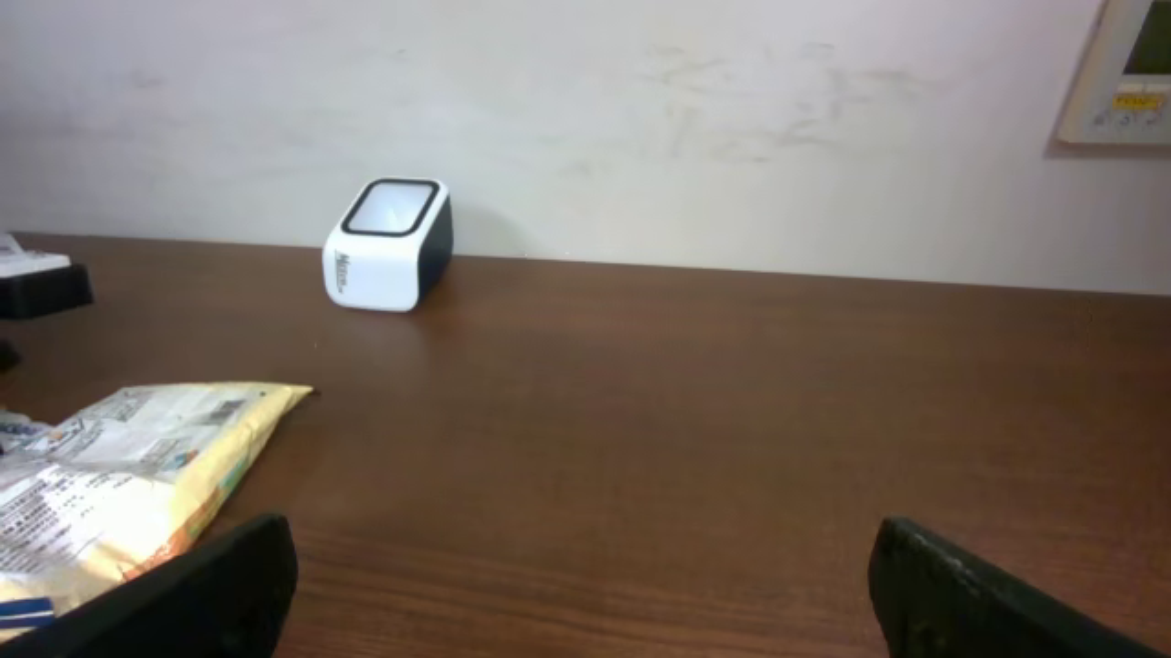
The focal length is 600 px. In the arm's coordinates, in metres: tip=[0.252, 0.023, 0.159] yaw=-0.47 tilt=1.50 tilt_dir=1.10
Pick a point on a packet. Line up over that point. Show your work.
Packet: pixel (127, 456)
Spot straight below the gripper: below the picture
Error right in the picture ~ -0.246 m
Error up in the picture ~ 0.176 m
Picture right, in the arm's axes = (cos(yaw), sin(yaw)) = (cos(-0.47), sin(-0.47)) = (0.892, -0.453)
Picture up, in the arm's axes = (-sin(yaw), cos(yaw)) = (0.453, 0.892)
Move = error right * picture right + error up * picture up = -0.246 * (0.892, -0.453) + 0.176 * (0.453, 0.892) = (-0.140, 0.268) m
Goal = tip + move = (0.252, 0.023) + (-0.140, 0.268) = (0.112, 0.291) m
Distance to move = sqrt((-0.140)**2 + 0.268**2) = 0.302 m
Already lined up (within 0.02 m)? 0.302 >= 0.02, so no
